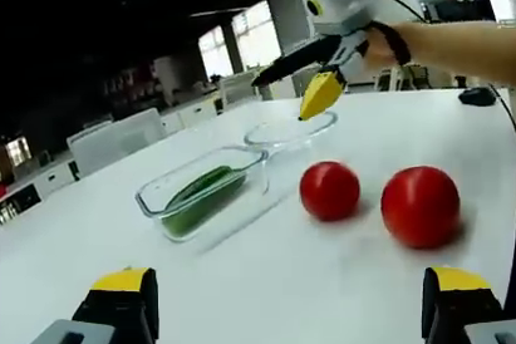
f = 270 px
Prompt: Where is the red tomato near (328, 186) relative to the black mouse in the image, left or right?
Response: left

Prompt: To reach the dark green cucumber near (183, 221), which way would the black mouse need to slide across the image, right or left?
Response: left

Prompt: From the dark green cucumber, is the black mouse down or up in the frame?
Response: up

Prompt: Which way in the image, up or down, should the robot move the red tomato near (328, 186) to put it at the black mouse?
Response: up

